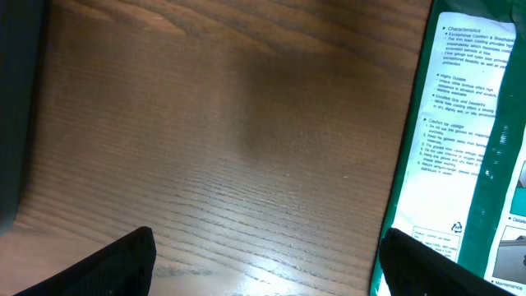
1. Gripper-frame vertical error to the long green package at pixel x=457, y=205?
0.049 meters down
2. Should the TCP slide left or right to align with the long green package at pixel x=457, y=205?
right
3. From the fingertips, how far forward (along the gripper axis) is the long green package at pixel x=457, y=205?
about 0.083 meters
